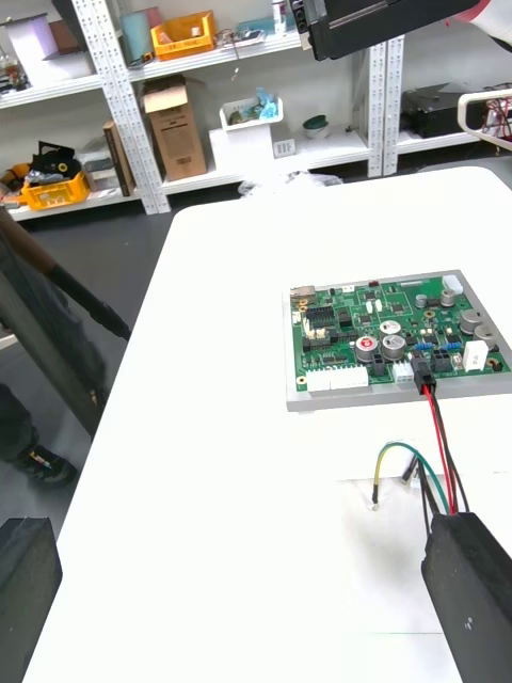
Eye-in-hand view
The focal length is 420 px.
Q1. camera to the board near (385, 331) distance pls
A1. 14.8 inches

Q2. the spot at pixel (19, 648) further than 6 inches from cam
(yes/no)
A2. No

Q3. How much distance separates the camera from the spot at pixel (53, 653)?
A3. 14.7 inches

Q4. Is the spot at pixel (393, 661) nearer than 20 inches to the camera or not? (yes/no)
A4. Yes

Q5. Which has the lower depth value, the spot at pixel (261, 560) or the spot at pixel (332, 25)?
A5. The spot at pixel (332, 25)

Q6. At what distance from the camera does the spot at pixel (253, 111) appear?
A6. 93.4 inches

